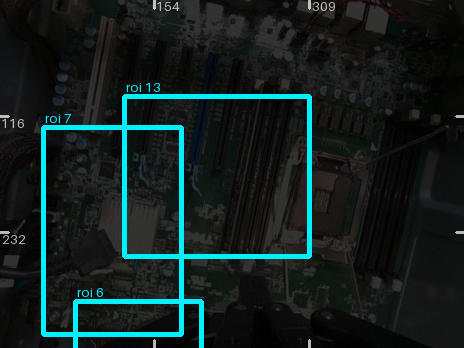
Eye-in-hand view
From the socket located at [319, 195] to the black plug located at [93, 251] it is 18.2 cm.
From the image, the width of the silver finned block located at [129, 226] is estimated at 4.5 cm.
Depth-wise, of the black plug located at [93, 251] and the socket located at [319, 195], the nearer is the black plug.
